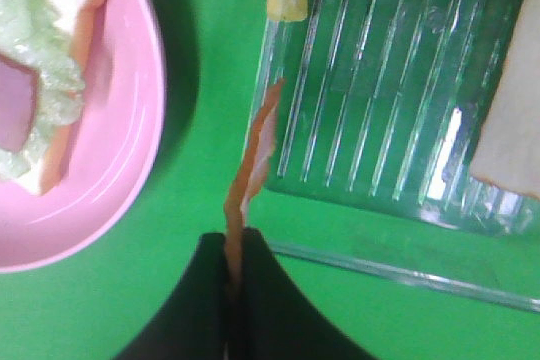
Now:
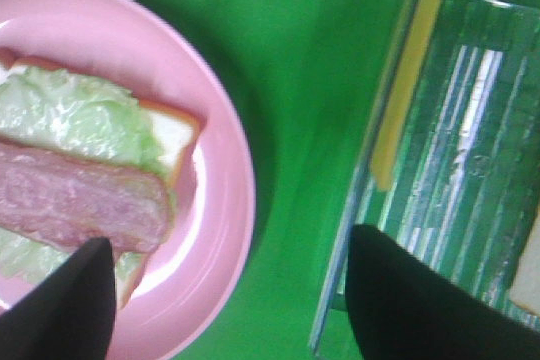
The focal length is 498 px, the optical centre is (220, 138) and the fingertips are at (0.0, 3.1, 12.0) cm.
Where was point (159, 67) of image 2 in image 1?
out of view
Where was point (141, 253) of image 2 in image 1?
[49, 132]
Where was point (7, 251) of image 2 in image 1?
out of view
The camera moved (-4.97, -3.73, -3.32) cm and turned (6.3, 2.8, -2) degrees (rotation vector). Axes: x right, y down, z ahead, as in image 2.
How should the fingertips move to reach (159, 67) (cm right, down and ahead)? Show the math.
In image 1: out of view, so can't triangulate
Estimated depth ≈ 25.7 cm
Right of the camera = (x − centre x) × depth / focal length = (159 − 220) × 25.7 / 498 = -3.1 cm
Down from the camera = (y − centre y) × depth / focal length = (67 − 138) × 25.7 / 498 = -3.7 cm
Offset = (right, down, depth) − fingertips = (-3.1, -3.7, 25.7) − (0.0, 3.1, 12.0) = (-3.1, -6.8, 13.7) cm
Is that point where the fingertips would close? no
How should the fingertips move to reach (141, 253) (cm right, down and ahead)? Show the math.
In image 1: (49, 132)
Lens distortion: small
Without the rotation = (49, 132) rotated by (-6.3, -2.8, 2) degrees = (20, 181)
Shift in x = 20 − 141 = -121 px
Pixels from centre = 20 − 220 = -200 px
Depth = (focal length × move right − pixels from centre × move ahead) / shift = (498 × (-4.97) − (-200) × (-3.32)) / (-121) = (-2475.06 − 664) / (-121) = -3139.06 / (-121) = 25.9 cm
Right of the camera = (x − centre x) × depth / focal length = (141 − 220) × 25.9 / 498 = -4.1 cm
Down from the camera = (y − centre y) × depth / focal length = (253 − 138) × 25.9 / 498 = 6.0 cm
Offset = (right, down, depth) − fingertips = (-4.1, 6.0, 25.9) − (0.0, 3.1, 12.0) = (-4.1, 2.9, 13.9) cm
Is that point where the fingertips would close? no
